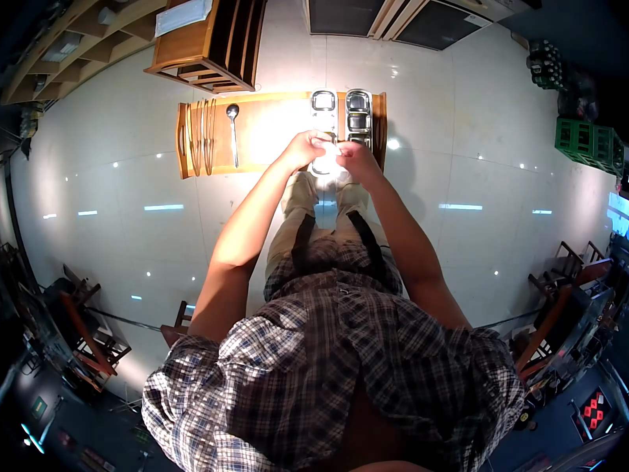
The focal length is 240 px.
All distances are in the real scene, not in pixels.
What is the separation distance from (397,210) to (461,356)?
293mm

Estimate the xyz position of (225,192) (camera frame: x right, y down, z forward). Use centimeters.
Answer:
(-55.1, -26.5, 140.3)

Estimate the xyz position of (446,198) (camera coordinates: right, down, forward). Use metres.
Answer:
(0.856, -0.241, 1.388)

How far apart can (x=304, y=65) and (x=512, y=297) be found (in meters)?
2.898

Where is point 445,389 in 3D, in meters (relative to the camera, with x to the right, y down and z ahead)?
(0.113, 0.135, 0.155)

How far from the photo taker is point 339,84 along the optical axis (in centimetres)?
119.7

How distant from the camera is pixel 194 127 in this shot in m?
0.657

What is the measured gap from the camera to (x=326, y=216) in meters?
1.437

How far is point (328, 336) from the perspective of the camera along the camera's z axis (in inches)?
8.65

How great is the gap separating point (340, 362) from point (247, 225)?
0.265m

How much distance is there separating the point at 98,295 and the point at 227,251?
281.6 cm

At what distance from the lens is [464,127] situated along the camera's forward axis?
3.990ft

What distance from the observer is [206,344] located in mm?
212

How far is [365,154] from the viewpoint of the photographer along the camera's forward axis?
46.3cm

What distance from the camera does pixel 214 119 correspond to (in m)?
0.656

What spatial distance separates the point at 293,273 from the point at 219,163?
488mm

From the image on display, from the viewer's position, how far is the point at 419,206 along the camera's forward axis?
4.565 ft
